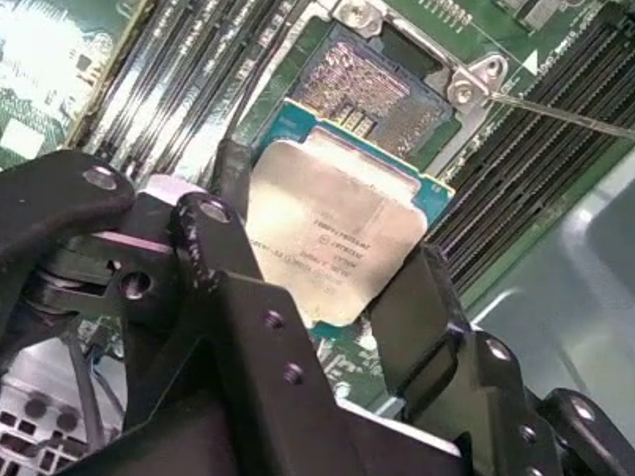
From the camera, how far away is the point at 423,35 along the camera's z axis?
0.683 feet

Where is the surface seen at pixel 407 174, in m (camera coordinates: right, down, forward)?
(0.020, -0.014, 0.140)

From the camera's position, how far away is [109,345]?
26.9cm

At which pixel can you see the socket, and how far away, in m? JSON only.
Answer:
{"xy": [375, 93], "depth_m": 0.218}

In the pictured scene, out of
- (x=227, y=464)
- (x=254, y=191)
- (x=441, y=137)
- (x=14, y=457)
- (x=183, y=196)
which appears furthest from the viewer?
(x=14, y=457)

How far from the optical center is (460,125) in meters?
0.227

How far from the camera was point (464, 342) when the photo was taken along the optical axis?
0.404 ft

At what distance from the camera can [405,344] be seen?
13.7 centimetres

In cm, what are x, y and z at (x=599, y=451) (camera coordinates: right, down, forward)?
(4.7, 3.5, 10.4)

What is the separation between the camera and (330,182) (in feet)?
0.449

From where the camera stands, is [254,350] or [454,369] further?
[454,369]

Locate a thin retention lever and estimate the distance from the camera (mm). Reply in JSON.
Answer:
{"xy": [588, 123], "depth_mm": 227}

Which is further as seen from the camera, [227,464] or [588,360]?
[588,360]

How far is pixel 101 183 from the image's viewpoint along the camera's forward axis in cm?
10.2

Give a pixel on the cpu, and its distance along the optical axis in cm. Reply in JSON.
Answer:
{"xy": [336, 232], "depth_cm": 14.4}

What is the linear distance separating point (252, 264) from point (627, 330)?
0.486ft

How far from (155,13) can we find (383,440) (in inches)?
6.51

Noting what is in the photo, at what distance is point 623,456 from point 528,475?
0.029m

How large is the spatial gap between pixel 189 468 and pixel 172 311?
43 millimetres

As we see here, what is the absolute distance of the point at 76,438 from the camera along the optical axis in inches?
12.10
